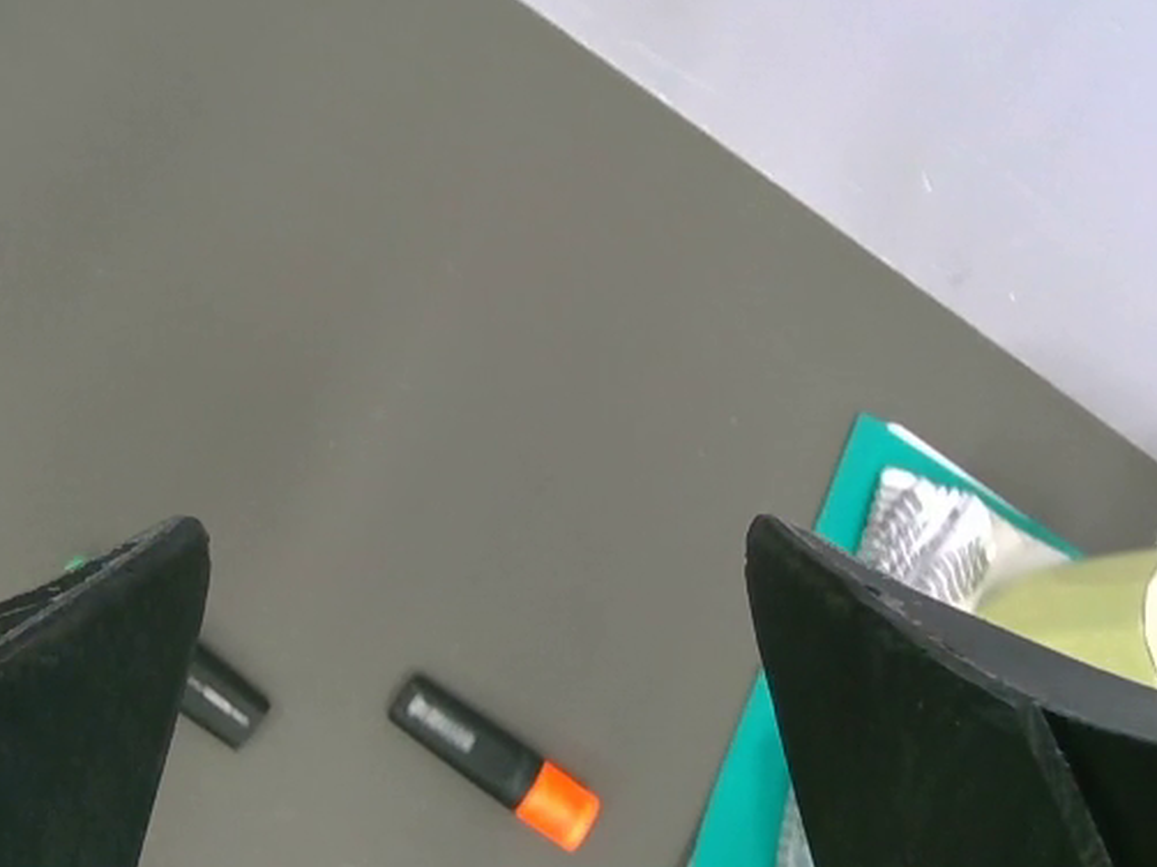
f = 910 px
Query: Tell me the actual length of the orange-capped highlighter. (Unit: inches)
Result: Around 4.2 in
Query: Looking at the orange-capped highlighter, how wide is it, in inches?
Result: Around 1.0 in
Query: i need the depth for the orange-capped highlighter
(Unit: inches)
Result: Around 16.1 in
